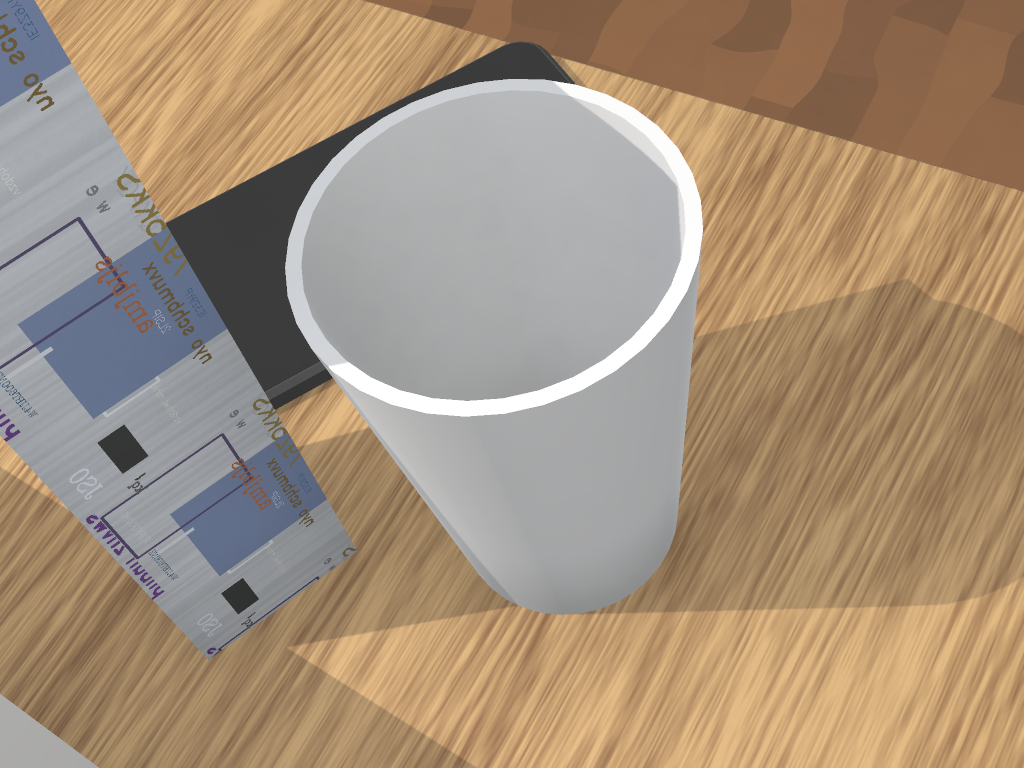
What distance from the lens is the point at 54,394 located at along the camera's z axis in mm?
248

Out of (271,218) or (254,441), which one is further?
(271,218)

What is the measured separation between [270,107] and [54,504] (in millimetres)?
140

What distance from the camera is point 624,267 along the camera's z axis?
0.965 feet

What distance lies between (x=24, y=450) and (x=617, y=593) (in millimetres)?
136

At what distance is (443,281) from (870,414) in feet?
0.372

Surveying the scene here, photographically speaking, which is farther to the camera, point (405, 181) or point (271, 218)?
point (271, 218)

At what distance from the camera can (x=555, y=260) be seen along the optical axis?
11.98 inches

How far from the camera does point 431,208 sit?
287 millimetres

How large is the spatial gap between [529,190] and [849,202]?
0.408 ft

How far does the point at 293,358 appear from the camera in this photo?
370 mm

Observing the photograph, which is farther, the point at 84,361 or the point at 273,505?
the point at 273,505

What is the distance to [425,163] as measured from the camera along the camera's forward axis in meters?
0.279

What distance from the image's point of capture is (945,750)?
298 mm

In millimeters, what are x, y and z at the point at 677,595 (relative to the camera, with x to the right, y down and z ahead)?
(38, 49, 326)

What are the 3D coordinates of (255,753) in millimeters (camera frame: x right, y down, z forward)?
(-59, 84, 322)

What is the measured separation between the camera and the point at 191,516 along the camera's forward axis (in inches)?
11.61

